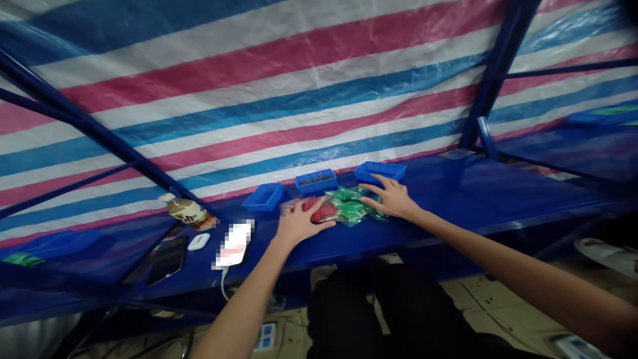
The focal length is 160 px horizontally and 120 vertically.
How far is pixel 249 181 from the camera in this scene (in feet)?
2.243

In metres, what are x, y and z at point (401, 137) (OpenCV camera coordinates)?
(0.315, -0.216, 0.593)

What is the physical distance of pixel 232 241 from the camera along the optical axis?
435 mm

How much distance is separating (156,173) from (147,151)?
10.6cm

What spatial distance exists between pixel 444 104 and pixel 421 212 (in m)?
0.497

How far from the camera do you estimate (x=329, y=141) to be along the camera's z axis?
2.037 ft

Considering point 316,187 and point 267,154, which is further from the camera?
point 267,154

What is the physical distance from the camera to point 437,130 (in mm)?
576

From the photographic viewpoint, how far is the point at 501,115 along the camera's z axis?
0.577m

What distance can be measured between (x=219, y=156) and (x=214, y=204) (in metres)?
0.303

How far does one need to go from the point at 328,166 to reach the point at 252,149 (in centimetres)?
30.8

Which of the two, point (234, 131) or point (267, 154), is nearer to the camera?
point (234, 131)

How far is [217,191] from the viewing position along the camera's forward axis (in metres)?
0.691

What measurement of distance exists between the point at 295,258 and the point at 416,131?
2.187 feet

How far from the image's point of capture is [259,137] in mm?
574

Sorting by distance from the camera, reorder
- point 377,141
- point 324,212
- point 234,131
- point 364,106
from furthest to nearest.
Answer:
point 377,141
point 234,131
point 364,106
point 324,212

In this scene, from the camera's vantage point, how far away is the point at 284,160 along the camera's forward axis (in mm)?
666

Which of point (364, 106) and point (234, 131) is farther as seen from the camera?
point (234, 131)

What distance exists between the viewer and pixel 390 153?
0.624m

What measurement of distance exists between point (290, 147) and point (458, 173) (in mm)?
746

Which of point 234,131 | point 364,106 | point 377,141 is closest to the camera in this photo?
point 364,106

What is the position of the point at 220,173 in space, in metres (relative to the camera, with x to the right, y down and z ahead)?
(-0.399, -0.040, 0.637)

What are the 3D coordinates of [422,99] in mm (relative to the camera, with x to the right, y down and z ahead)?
(344, -355, 516)
